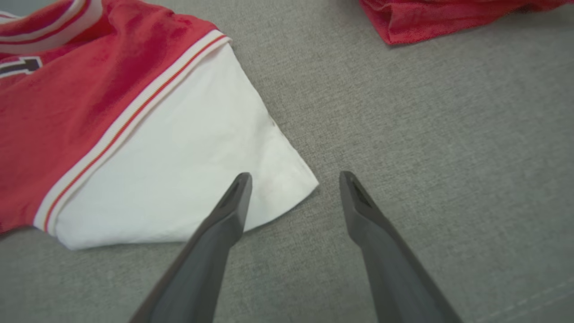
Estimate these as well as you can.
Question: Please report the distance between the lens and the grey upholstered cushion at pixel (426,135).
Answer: 4.3 in

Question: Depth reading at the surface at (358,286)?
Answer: 3.8 in

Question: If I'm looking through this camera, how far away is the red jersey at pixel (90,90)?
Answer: 5.6 in

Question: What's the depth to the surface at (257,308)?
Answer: 3.9 in

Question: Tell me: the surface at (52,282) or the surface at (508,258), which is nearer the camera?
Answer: the surface at (508,258)

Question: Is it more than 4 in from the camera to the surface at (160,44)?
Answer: yes

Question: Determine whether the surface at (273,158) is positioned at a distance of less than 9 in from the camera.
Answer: yes

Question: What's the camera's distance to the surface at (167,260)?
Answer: 4.4 in

